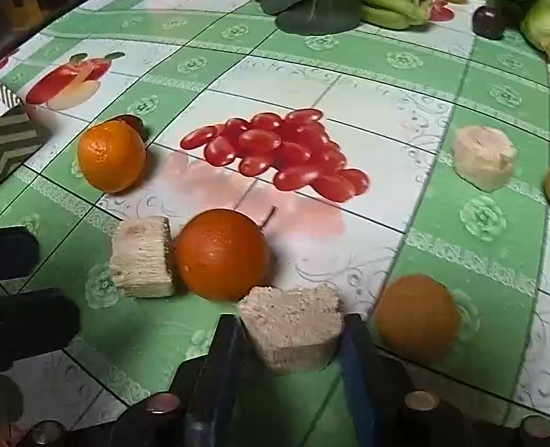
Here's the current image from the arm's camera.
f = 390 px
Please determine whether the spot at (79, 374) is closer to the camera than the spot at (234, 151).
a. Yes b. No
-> a.
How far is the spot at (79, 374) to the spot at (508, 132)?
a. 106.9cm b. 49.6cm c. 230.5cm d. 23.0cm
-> d.
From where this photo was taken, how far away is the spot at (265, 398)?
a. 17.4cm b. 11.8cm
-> b.
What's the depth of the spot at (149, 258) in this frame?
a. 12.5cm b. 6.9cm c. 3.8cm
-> a.
